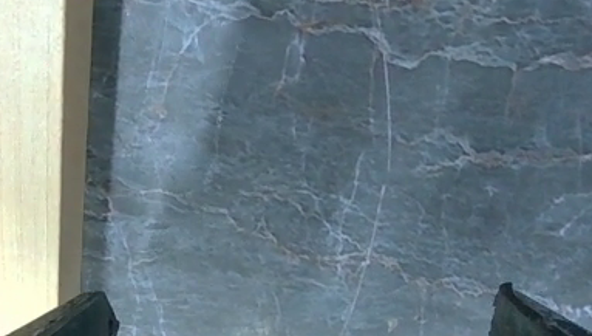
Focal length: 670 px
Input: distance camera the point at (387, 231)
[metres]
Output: about 0.156 m
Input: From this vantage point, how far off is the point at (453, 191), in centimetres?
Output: about 15.0 cm
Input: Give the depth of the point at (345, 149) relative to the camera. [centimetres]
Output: about 14.8 cm
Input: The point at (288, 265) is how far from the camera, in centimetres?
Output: about 16.3 cm
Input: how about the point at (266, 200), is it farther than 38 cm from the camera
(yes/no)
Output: no
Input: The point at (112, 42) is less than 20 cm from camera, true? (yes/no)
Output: yes
